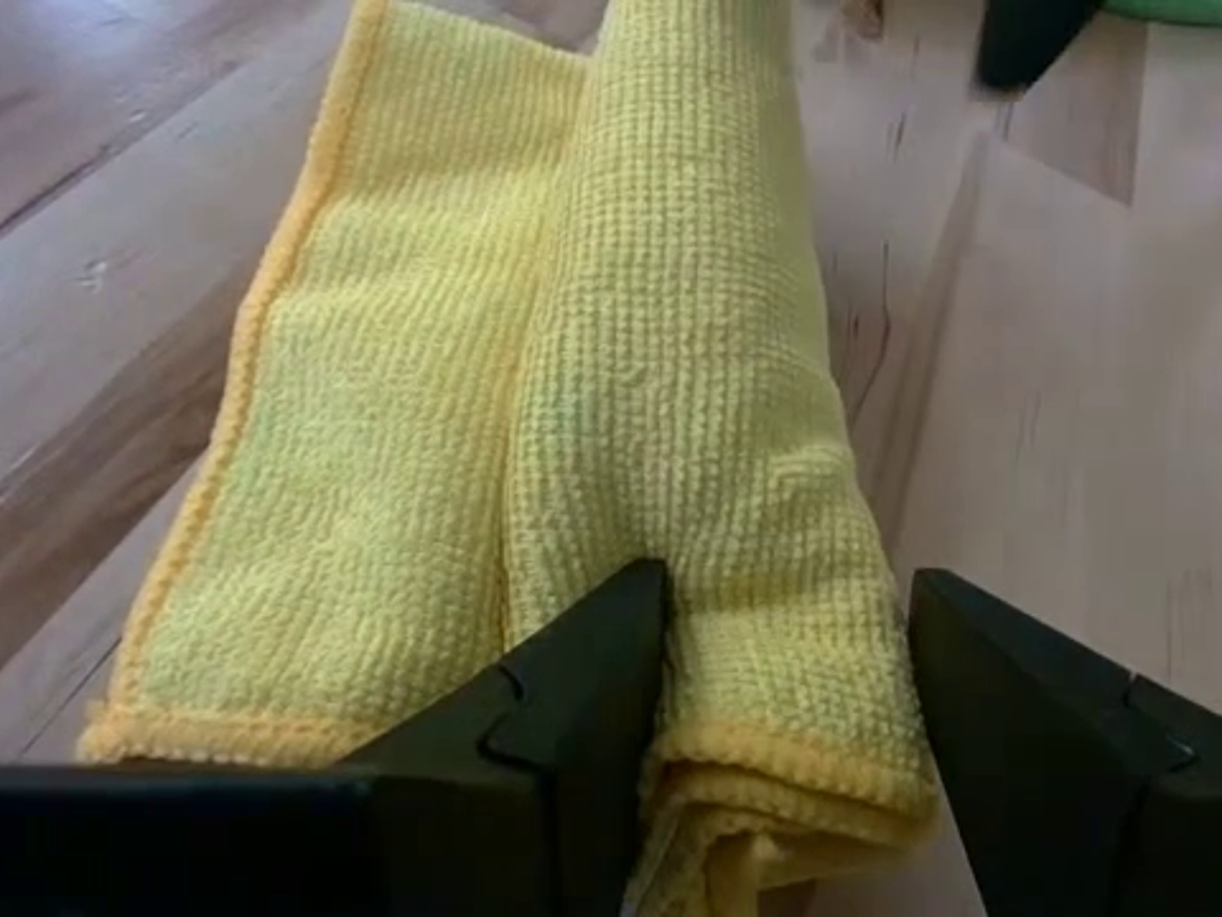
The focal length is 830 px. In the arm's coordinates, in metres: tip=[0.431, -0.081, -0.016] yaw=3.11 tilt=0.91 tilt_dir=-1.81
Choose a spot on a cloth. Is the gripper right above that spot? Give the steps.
Cloth: at (533, 406)
Where the gripper would land: (800, 610)
Offset right in the image ≈ -0.038 m
Offset up in the image ≈ 0.022 m
Image right, in the arm's axes = (cos(yaw), sin(yaw)) = (cos(3.11), sin(3.11)) = (-1.000, 0.032)
Image up, in the arm's axes = (-sin(yaw), cos(yaw)) = (-0.032, -1.000)
Move = offset right × image right + offset up × image up = -0.038 × (-1.000, 0.032) + 0.022 × (-0.032, -1.000) = (0.037, -0.023) m
New position = tip + move = (0.431, -0.081) + (0.037, -0.023) = (0.468, -0.104) m
Length of the move = √(0.037² + (-0.023)²) = 0.044 m
Lined up (within 0.02 m)? 0.044 ≥ 0.02, so no
